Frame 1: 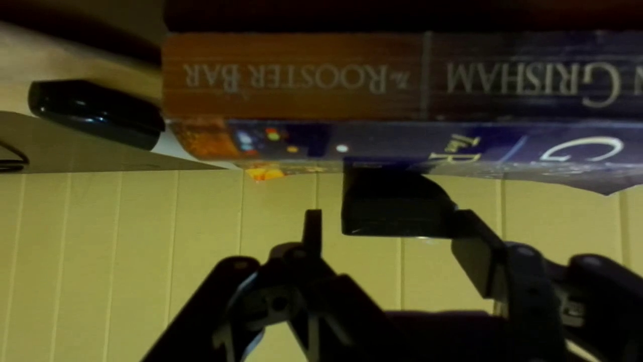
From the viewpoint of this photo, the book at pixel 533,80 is 0.098 meters away.
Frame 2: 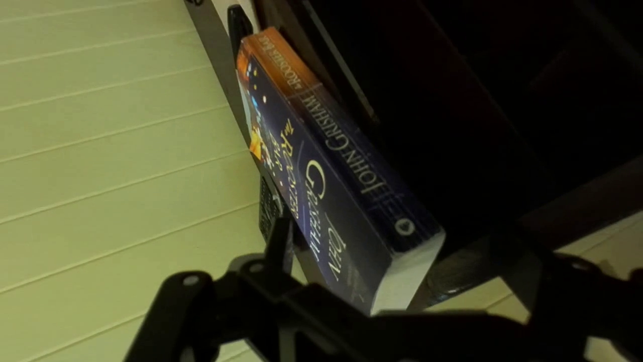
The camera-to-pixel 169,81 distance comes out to 0.557 meters.
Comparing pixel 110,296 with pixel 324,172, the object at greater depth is pixel 110,296.
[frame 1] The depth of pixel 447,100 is 0.100 meters.
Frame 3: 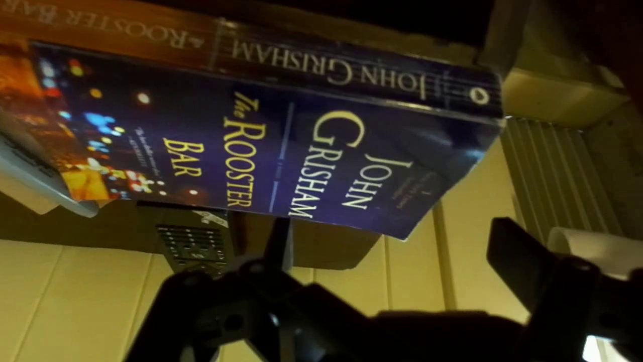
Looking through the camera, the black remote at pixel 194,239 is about 0.250 meters away.
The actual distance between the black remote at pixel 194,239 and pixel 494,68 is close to 0.205 meters.
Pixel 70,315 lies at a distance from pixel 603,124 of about 0.845 meters.
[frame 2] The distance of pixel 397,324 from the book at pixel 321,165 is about 0.112 meters.
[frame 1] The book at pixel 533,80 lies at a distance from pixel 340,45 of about 0.053 meters.
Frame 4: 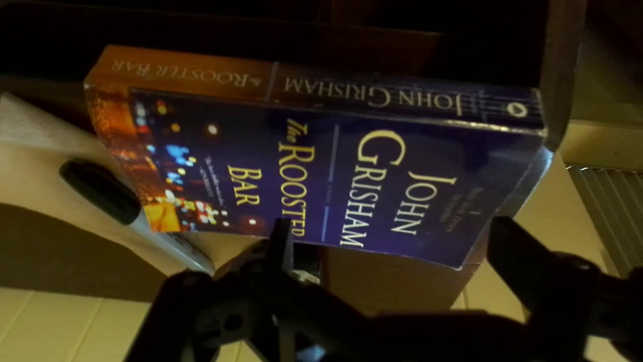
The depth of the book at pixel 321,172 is 0.173 meters.
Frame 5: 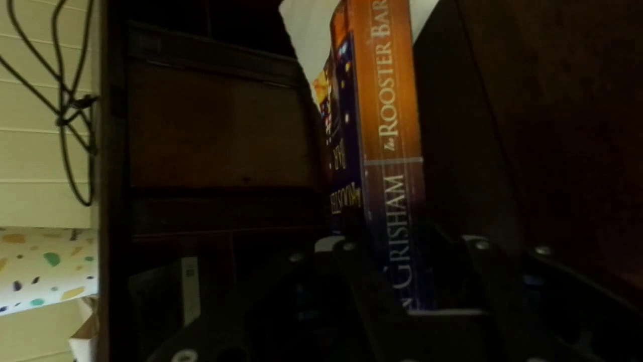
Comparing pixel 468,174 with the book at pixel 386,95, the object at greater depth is pixel 468,174.
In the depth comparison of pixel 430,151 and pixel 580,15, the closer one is pixel 580,15.
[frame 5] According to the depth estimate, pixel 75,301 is 0.530 meters from the camera.
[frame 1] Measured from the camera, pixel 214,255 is 0.381 meters away.
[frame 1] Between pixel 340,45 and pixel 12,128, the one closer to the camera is pixel 340,45.
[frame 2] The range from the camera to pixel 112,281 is 0.418 meters.
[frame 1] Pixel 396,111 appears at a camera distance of 0.101 meters.
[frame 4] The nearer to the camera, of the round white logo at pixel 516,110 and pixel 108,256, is the round white logo at pixel 516,110.
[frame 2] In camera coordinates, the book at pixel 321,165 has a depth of 0.186 meters.
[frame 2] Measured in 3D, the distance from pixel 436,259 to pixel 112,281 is 0.385 meters.
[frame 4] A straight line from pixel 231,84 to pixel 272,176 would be 0.048 meters long.
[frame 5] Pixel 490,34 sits 0.295 meters from the camera.
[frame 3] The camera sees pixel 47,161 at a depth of 0.211 meters.
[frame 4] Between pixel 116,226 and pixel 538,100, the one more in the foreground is pixel 538,100.
